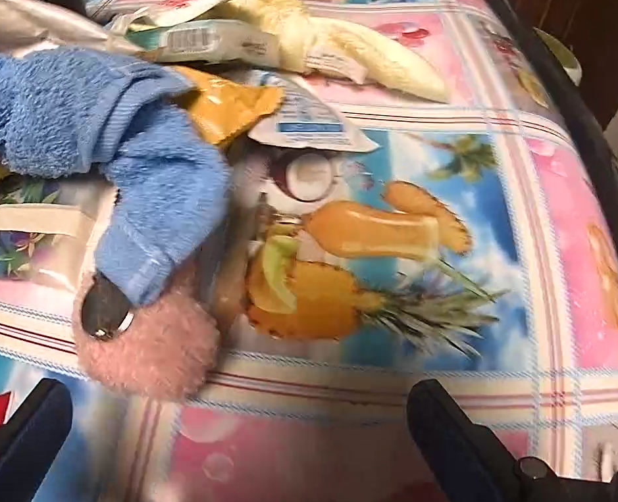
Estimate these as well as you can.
The distance between the lens and the surface at (431, 322) is 0.15 m.
In camera coordinates, the surface at (14, 479) has a depth of 0.06 m.
The segment joining the surface at (339, 208) and the surface at (318, 313) has a length of 0.05 m.
Looking through the camera, the surface at (530, 227) is about 0.17 m away.
The surface at (147, 450) appears at a camera distance of 0.12 m.
